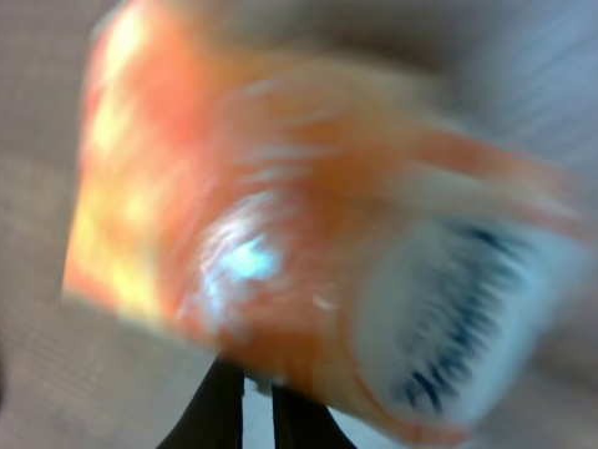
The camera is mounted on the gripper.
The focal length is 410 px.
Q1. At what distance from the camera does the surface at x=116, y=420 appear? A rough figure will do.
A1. 116 millimeters.

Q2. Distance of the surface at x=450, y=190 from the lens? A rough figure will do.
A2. 78 millimeters.

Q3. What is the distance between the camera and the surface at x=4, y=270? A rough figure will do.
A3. 112 millimeters.

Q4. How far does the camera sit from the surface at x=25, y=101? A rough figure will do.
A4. 97 millimeters.

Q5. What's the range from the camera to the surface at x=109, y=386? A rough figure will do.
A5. 113 millimeters.

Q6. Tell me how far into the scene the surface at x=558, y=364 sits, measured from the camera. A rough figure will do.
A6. 83 millimeters.

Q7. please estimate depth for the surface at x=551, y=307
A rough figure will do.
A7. 80 millimeters.

